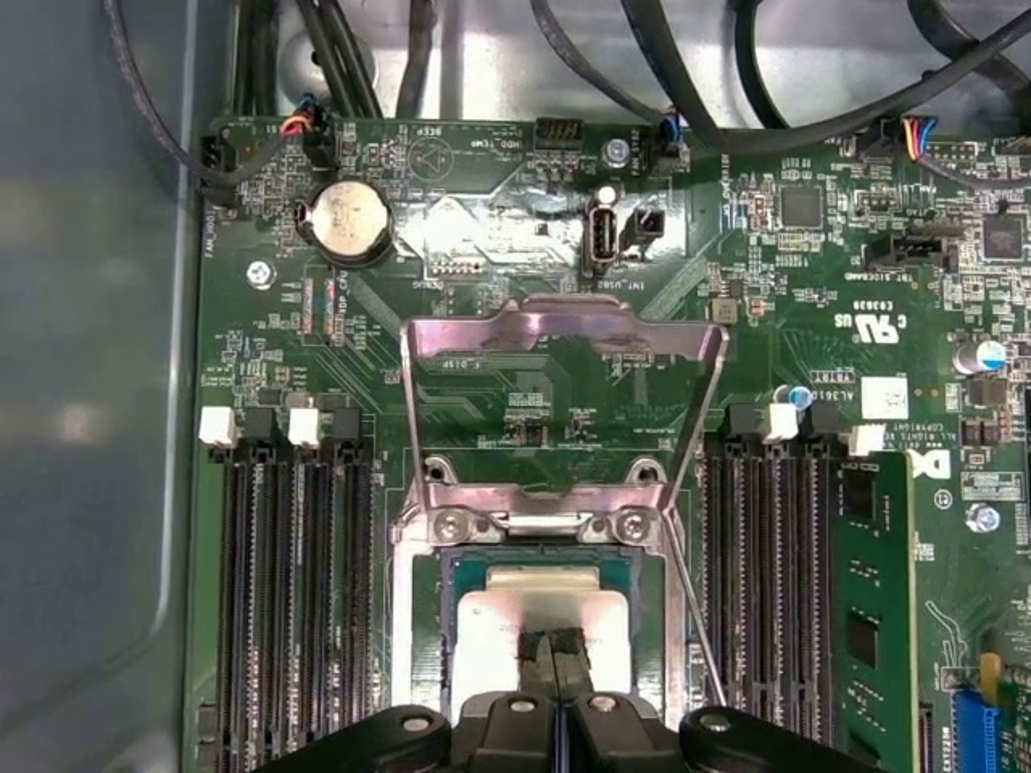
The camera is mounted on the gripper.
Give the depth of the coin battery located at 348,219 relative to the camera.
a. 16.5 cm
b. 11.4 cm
a.
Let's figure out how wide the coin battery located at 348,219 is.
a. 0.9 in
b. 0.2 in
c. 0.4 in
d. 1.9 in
a.
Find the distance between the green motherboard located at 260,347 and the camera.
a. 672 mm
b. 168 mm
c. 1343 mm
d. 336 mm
b.
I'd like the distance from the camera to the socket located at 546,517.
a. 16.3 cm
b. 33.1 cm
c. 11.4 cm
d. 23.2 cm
a.
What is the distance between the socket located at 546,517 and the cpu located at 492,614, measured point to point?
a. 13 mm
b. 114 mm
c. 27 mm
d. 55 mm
c.
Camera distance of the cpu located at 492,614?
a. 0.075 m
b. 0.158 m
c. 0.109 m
b.
